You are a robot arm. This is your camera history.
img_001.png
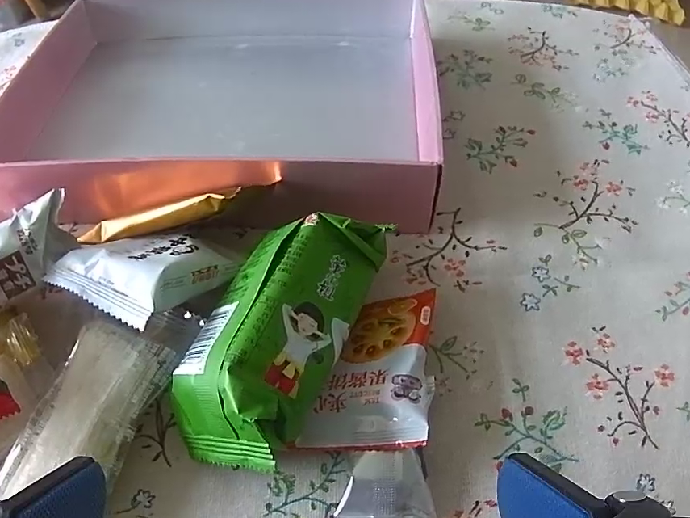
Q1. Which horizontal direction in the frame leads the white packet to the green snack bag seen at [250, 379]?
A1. right

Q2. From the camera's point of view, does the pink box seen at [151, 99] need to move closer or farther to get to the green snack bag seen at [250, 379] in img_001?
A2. closer

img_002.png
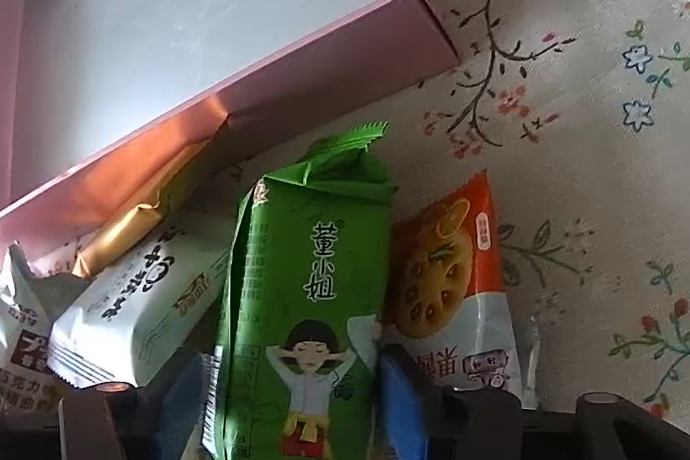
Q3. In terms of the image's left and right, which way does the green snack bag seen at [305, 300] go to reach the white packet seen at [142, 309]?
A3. left

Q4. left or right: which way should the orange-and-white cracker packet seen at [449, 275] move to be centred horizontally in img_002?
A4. left

